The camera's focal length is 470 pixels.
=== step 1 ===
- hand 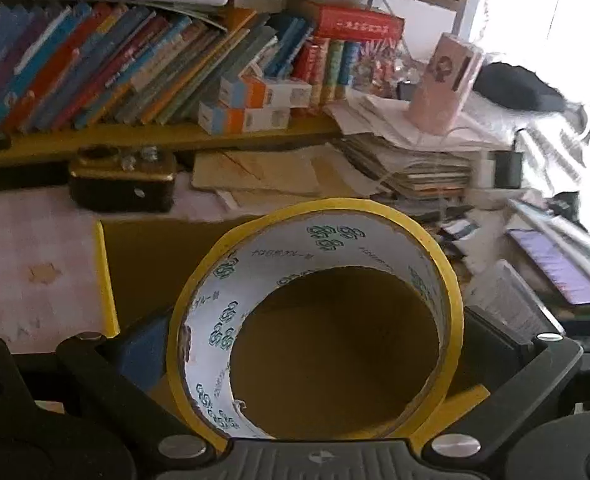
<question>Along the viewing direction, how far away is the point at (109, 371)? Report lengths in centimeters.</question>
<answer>8 cm</answer>
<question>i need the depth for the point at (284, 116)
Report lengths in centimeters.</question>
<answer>76 cm</answer>
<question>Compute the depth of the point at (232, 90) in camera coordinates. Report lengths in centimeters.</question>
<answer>70 cm</answer>
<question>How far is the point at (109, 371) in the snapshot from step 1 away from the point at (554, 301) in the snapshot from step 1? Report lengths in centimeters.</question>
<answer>53 cm</answer>
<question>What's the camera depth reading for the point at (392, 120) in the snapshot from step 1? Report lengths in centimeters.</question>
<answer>75 cm</answer>
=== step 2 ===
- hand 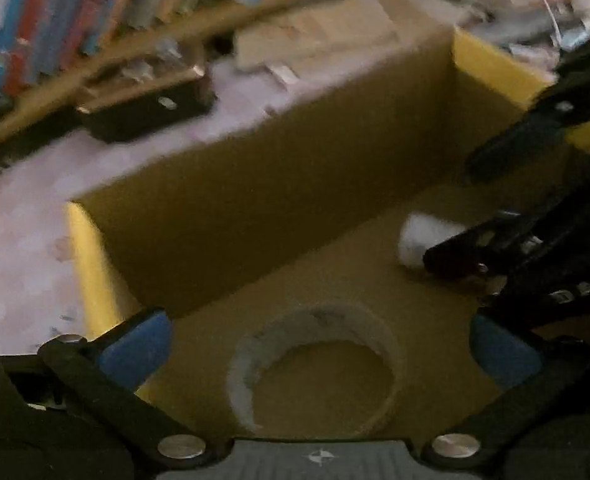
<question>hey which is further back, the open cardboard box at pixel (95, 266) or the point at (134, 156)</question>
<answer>the point at (134, 156)</answer>
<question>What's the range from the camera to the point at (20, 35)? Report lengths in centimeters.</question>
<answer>45 cm</answer>
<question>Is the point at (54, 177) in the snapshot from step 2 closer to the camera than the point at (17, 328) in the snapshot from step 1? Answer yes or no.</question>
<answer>no</answer>
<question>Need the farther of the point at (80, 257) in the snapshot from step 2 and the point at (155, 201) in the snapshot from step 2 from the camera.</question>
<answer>the point at (155, 201) in the snapshot from step 2</answer>
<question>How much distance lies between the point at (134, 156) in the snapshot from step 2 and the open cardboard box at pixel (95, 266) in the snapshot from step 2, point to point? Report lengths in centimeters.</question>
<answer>25 cm</answer>
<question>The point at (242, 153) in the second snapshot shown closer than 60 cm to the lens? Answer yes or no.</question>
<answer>yes</answer>
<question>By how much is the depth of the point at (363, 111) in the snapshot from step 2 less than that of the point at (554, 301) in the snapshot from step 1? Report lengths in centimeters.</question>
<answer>24 cm</answer>
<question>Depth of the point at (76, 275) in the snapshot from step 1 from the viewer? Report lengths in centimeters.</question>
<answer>44 cm</answer>
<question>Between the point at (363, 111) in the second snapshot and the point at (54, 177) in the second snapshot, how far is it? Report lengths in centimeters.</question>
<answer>34 cm</answer>
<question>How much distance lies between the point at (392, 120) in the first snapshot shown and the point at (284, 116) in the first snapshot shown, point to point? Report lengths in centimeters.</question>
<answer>18 cm</answer>
